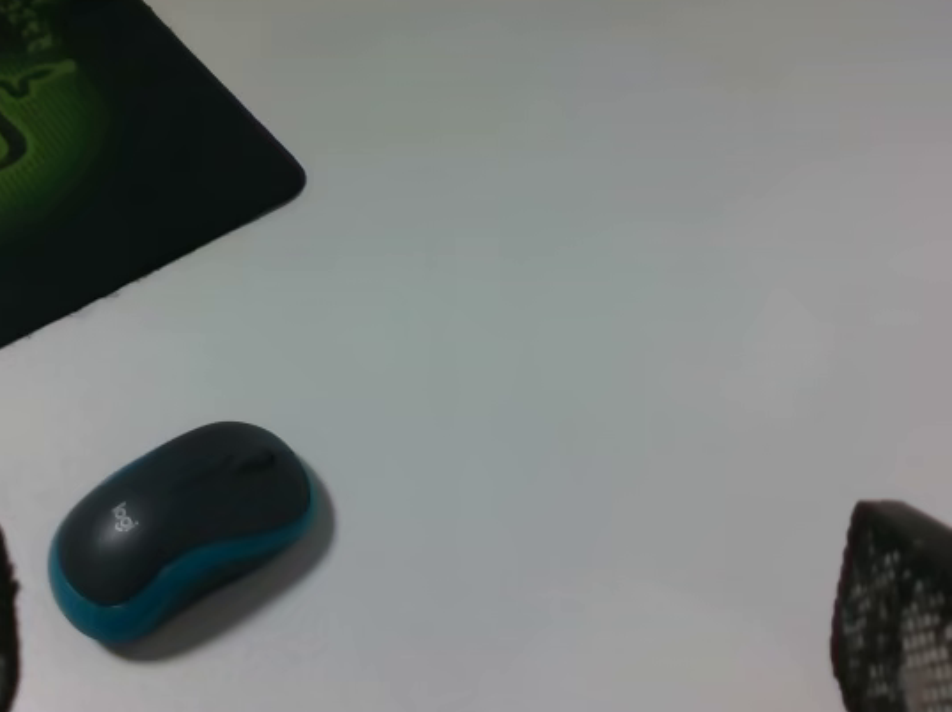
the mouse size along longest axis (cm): 9.7
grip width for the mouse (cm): 5.4
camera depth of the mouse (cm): 37.8
